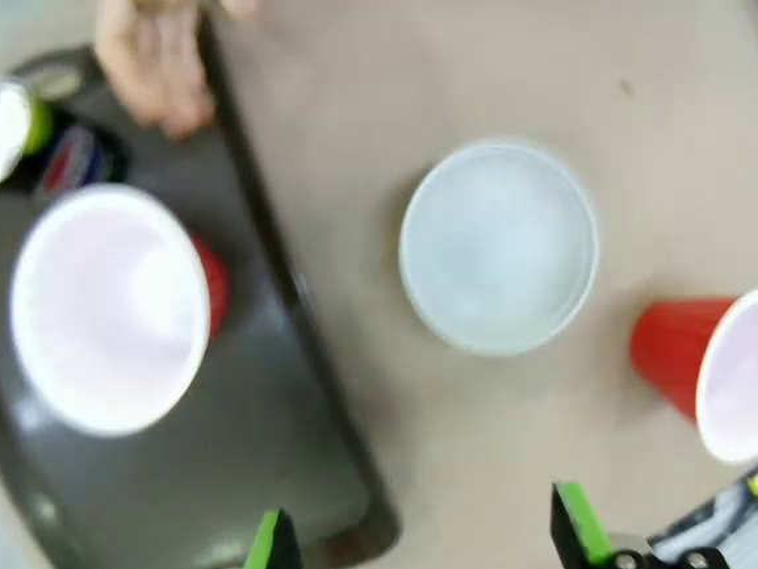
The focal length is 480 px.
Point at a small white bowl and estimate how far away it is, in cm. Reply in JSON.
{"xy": [498, 233], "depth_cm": 28.3}
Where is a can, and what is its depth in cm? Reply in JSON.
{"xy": [42, 151], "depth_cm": 16.2}
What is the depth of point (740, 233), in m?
0.329
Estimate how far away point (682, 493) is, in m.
0.360
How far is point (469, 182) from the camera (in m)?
0.275
